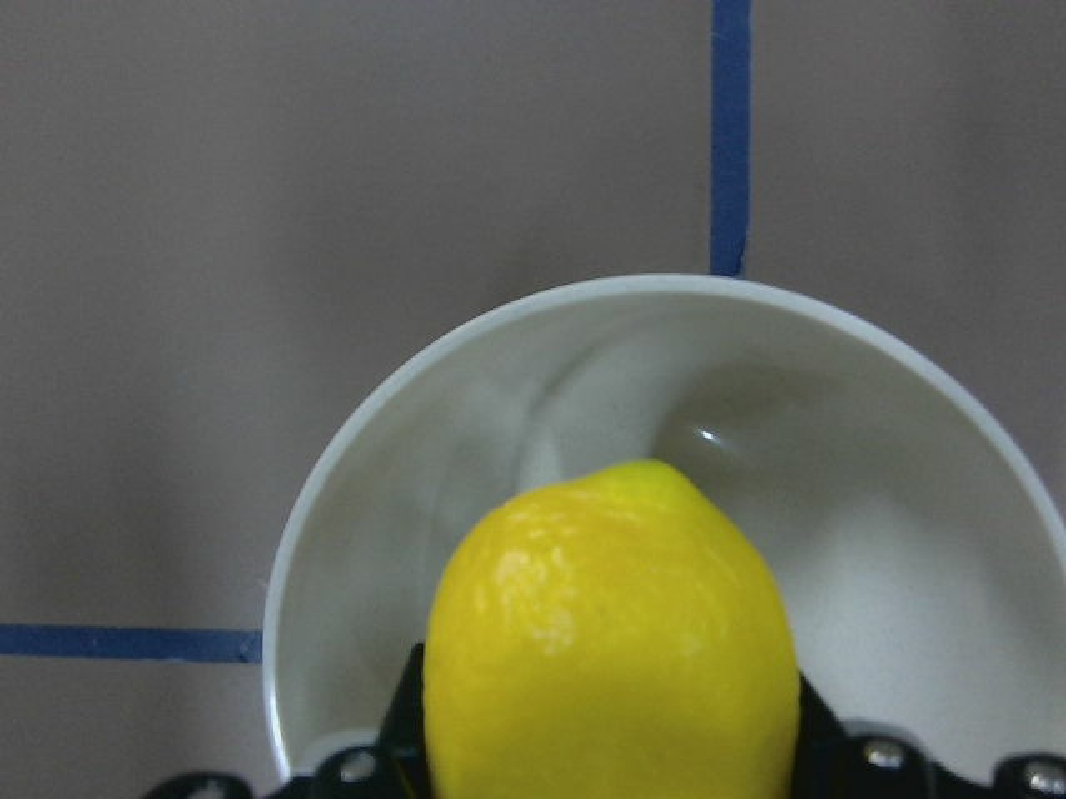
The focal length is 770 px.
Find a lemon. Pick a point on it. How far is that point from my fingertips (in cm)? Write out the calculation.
Where the fingertips would meet: pixel (593, 678), depth ≈ 16.0 cm
Lemon: pixel (612, 658), depth ≈ 13.2 cm
Forward = object depth - fingertip depth = 13.2 - 16.0 = -2.8 cm
Right of the fingertips ≈ 0.1 cm
Down from the fingertips ≈ -1.4 cm
Total distance = √(forward² + right² + down²) = √((-2.8)² + 0.1² + (-1.4)²) = 3.1 cm
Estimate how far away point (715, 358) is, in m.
0.195
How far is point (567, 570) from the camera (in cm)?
14.0
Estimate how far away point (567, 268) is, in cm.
20.3
